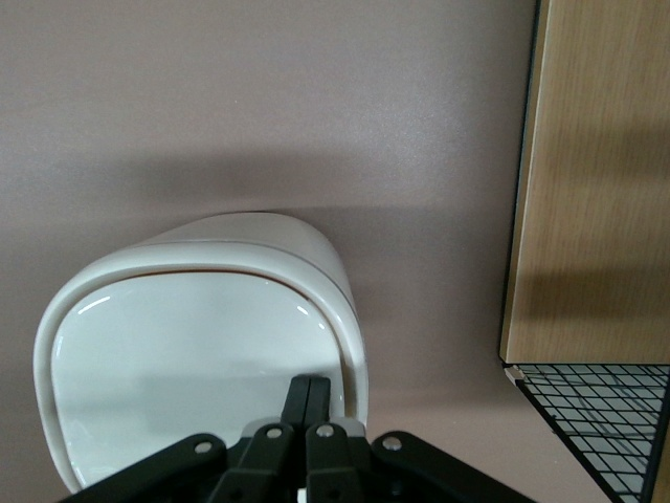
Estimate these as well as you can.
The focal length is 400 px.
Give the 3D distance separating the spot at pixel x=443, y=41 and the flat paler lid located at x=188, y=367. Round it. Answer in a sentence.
They're about 0.24 metres apart.
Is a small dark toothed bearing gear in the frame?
No
